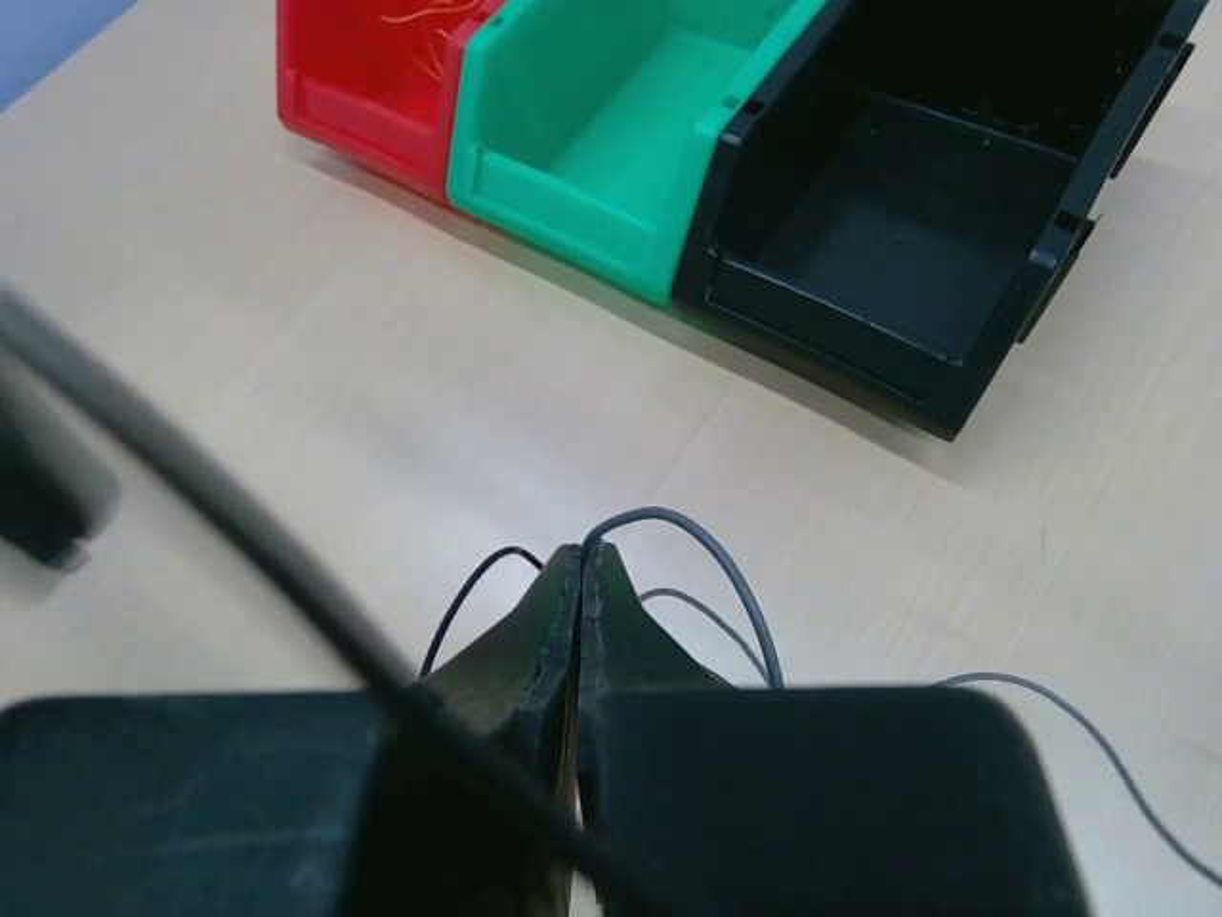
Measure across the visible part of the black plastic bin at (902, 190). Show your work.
True span ≈ 12.3 cm
Opposite edges: (779, 64), (1087, 236)
Span in pixels = √((1087 - 779)² + (236 - 64)²) = 353 px
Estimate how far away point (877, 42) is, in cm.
32.5
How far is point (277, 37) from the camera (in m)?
0.36
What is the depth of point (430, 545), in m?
0.30
